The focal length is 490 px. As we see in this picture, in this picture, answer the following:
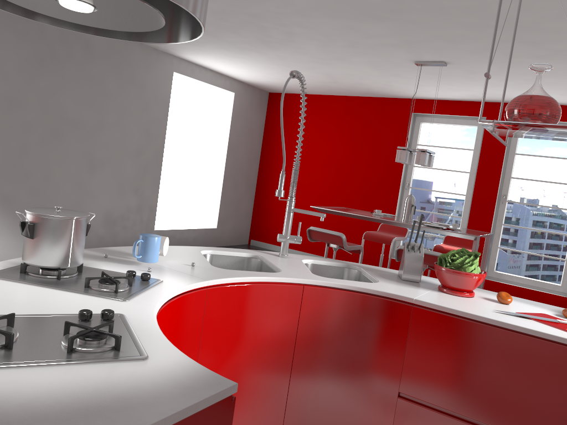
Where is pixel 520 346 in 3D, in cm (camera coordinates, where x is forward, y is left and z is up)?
(179, -86, -49)

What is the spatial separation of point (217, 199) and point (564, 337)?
249 inches

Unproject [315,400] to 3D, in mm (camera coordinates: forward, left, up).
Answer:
(2121, -138, -812)

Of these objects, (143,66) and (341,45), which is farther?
(143,66)

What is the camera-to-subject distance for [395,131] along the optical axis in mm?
7092

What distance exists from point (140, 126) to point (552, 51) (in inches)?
177

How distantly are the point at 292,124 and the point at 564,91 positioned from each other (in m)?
3.95

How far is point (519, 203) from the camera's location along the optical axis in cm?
634

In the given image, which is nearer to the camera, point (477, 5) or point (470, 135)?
point (477, 5)

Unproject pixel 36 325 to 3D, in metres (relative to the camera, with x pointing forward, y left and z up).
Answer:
(1.12, 0.56, -0.26)

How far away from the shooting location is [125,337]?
1.13 m

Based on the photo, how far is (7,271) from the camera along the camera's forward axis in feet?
4.99

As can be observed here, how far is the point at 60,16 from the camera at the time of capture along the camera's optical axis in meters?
1.38

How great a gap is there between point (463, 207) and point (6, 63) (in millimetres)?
5642

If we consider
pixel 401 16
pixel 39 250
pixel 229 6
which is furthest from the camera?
pixel 229 6

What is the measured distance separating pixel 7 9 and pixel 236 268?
58.4 inches

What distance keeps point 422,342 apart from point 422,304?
15cm

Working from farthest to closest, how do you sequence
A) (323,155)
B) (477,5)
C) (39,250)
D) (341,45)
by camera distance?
(323,155) > (341,45) > (477,5) > (39,250)

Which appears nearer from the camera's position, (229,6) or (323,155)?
(229,6)

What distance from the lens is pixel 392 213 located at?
7.11 metres

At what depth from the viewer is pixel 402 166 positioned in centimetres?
704

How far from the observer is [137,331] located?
3.91 ft

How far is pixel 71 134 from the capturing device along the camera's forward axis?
17.4 ft
